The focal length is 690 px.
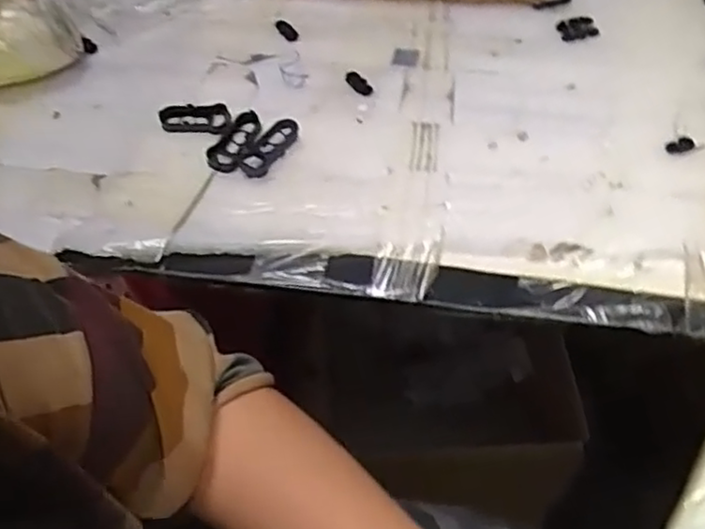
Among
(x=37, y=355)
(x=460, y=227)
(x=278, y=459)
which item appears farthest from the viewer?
(x=460, y=227)

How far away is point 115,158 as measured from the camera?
1.631 feet

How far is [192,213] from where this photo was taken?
18.06 inches

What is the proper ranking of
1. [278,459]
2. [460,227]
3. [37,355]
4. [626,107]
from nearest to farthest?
[37,355]
[278,459]
[460,227]
[626,107]

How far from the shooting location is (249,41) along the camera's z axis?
1.826 ft

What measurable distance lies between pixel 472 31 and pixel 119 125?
287mm

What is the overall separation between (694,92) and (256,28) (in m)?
0.342

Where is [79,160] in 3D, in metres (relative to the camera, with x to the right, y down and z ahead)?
(-0.197, -0.075, 0.501)

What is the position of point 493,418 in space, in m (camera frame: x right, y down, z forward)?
(0.235, 0.257, 1.159)

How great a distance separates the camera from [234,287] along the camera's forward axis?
0.443m

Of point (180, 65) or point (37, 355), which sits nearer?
point (37, 355)

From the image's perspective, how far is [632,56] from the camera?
53.4 cm

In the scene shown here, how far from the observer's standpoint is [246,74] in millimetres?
538

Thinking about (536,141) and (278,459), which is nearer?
(278,459)

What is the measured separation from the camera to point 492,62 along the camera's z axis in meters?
0.539

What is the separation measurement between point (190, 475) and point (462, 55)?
37.2 centimetres

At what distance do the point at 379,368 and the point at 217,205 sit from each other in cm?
83.1

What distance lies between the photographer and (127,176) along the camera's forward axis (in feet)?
1.593

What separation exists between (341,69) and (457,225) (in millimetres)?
175

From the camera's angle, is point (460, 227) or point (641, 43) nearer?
point (460, 227)

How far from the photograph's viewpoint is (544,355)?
3.643 feet

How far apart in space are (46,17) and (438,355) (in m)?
0.853

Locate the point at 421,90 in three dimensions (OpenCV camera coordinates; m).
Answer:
(0.052, -0.130, 0.521)
